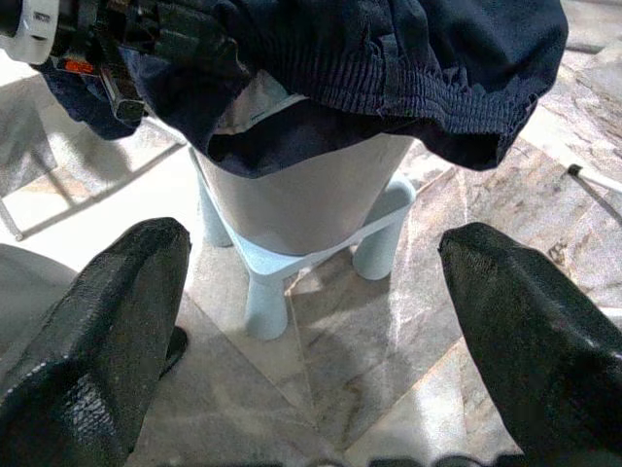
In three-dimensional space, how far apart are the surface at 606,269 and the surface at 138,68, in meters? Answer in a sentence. The distance of the surface at 606,269 from the surface at 138,68 is about 1.048 m.
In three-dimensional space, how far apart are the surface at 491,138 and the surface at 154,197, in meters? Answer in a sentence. The distance of the surface at 491,138 from the surface at 154,197 is about 0.766 m.
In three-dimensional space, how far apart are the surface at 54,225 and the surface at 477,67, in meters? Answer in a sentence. The distance of the surface at 54,225 from the surface at 477,67 is about 0.873 m.
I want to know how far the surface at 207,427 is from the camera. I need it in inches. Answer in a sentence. The camera is separated from the surface at 207,427 by 27.2 in.
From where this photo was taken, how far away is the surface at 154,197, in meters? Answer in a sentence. In this image, the depth of the surface at 154,197 is roughly 0.881 m.
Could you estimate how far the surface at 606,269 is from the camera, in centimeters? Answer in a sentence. Seen from the camera, the surface at 606,269 lies at a depth of 90.7 cm.
